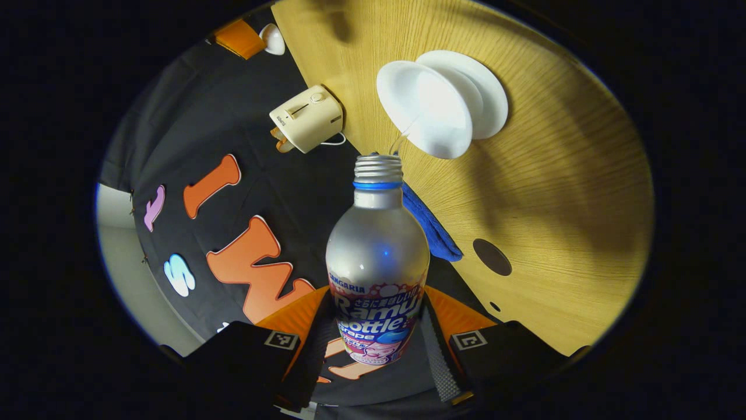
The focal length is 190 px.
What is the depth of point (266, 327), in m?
0.071
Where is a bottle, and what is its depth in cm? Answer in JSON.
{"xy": [376, 245], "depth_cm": 8.7}
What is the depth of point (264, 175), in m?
0.508
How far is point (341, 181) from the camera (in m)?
0.600
